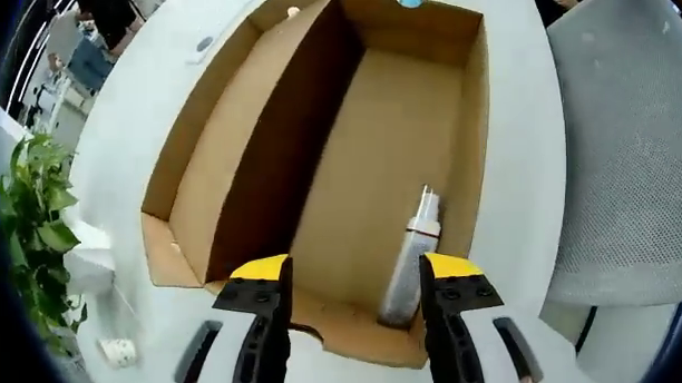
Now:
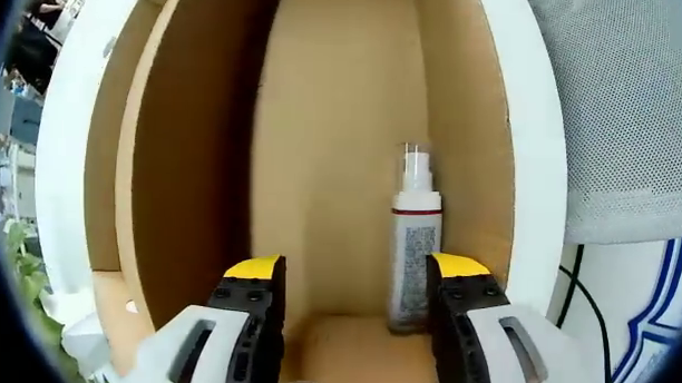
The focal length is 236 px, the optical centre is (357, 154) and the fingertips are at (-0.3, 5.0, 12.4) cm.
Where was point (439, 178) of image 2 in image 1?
[443, 214]
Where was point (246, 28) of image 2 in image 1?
[333, 75]
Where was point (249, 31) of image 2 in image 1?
[334, 79]
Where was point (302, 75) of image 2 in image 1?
[367, 121]
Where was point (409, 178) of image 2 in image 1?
[422, 210]
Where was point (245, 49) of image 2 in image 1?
[329, 91]
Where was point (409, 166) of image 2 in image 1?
[424, 202]
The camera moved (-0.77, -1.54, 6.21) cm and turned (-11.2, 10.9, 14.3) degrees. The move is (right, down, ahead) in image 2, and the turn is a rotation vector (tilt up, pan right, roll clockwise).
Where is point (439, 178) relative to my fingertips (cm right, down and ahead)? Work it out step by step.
Same point in image 1: (443, 214)
Lens distortion: too large to triangulate
Depth by eye ≈ 14.1 cm
Right of the camera ≈ 5.1 cm
Down from the camera ≈ 1.5 cm
From the fingertips = (right, down, depth) - fingertips = (5.1, 1.5, 14.1) - (-0.3, 5.0, 12.4) = (5.4, -3.5, 1.7) cm
Would closing now pinch that exact spot? no
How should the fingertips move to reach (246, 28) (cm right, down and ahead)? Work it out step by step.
Same point in image 1: (333, 75)
Lens distortion: too large to triangulate
Depth by eye ≈ 15.2 cm
Right of the camera ≈ -8.8 cm
Down from the camera ≈ -9.9 cm
From the fingertips = (right, down, depth) - fingertips = (-8.8, -9.9, 15.2) - (-0.3, 5.0, 12.4) = (-8.5, -14.9, 2.8) cm
Would closing now pinch that exact spot? no
